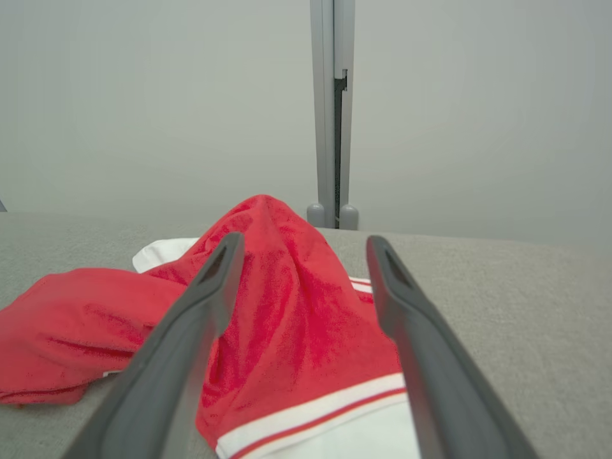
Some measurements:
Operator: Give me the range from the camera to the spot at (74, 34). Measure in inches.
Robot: 22.5 in
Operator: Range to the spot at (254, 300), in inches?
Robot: 7.9 in
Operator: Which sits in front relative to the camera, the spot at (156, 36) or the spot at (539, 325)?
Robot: the spot at (539, 325)
